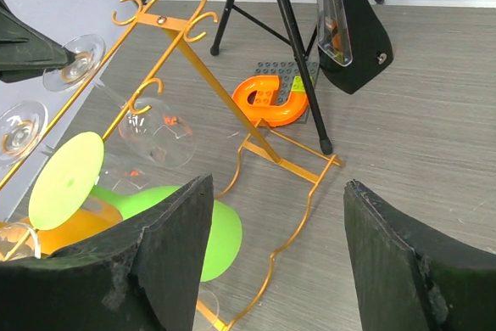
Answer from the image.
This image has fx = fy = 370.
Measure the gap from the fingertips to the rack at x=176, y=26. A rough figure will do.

9 in

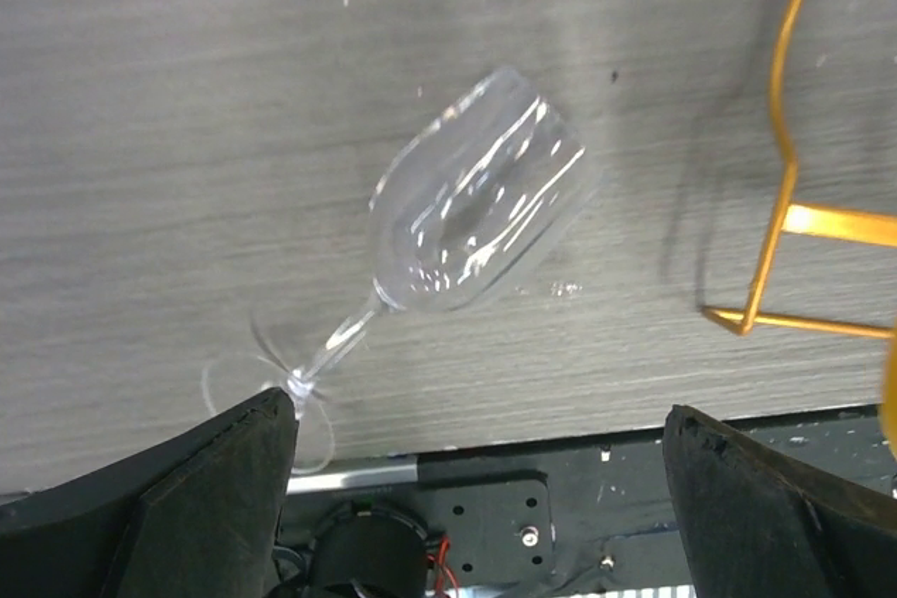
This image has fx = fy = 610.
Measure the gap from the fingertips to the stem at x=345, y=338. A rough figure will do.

7 in

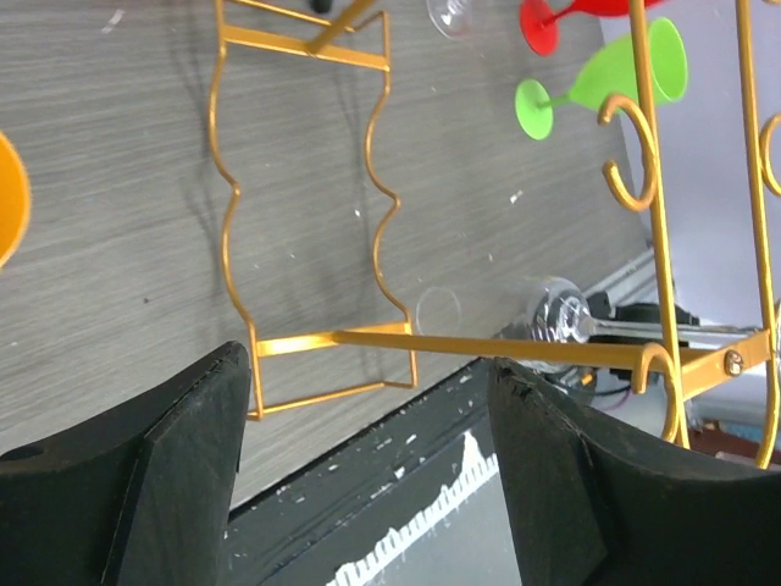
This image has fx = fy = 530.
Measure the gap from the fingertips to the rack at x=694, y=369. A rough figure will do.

4 in

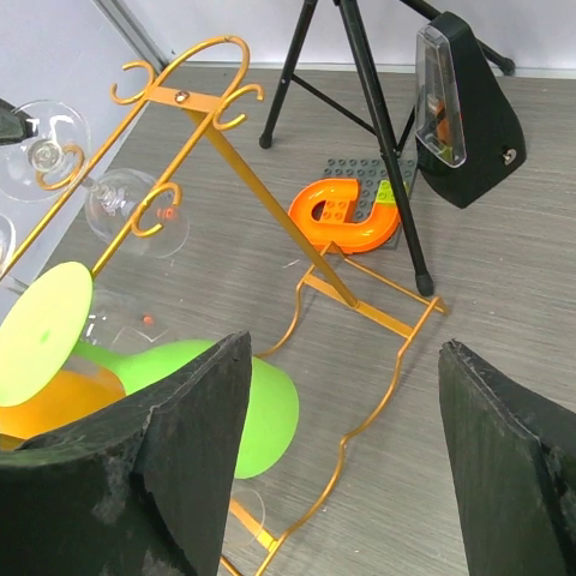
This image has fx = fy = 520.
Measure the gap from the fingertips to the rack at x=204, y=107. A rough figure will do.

8 in

